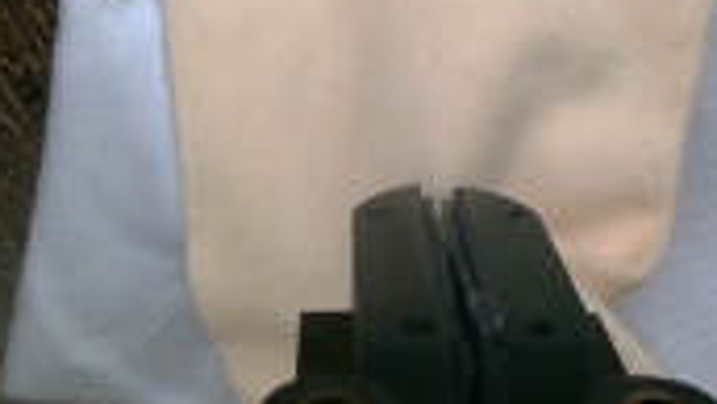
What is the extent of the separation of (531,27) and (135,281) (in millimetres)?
86

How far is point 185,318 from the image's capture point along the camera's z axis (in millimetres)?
164

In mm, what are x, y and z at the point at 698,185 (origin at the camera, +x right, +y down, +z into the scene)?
(56, -3, 149)

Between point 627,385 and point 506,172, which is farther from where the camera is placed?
point 506,172

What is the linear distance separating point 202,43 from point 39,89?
8.0 centimetres

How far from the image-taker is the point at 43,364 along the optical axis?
15.9 cm

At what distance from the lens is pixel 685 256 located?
0.147 metres

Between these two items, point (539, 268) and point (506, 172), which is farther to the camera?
point (506, 172)

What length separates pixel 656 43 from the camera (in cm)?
12.0

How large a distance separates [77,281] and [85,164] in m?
0.022

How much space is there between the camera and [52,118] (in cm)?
17.4

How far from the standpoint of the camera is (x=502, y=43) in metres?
0.120

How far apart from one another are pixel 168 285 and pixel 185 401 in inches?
0.85

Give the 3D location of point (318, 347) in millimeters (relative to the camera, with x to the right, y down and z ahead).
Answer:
(-4, 14, 88)

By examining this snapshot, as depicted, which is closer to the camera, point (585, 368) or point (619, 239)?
point (585, 368)

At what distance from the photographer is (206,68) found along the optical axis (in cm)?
12.7

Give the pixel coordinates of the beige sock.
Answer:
(414, 60)

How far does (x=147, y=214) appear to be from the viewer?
0.539ft
